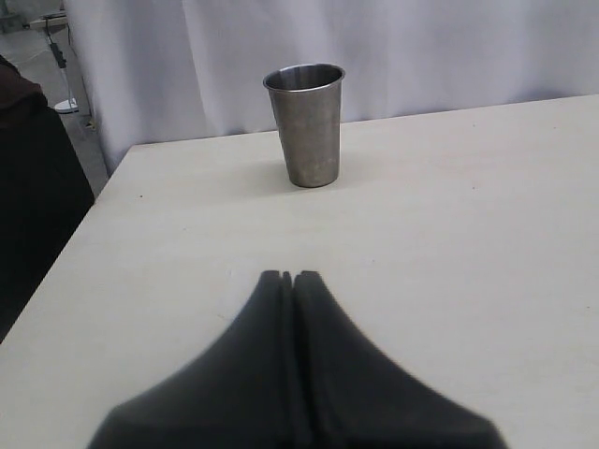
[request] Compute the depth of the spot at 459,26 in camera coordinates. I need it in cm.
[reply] 62.7cm
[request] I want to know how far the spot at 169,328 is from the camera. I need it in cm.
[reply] 37.5cm
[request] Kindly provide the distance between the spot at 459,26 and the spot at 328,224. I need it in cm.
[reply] 35.6cm
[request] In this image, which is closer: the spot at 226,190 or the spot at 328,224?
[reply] the spot at 328,224
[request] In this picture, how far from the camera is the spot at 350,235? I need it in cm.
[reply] 45.2cm
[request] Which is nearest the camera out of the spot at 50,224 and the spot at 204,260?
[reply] the spot at 204,260
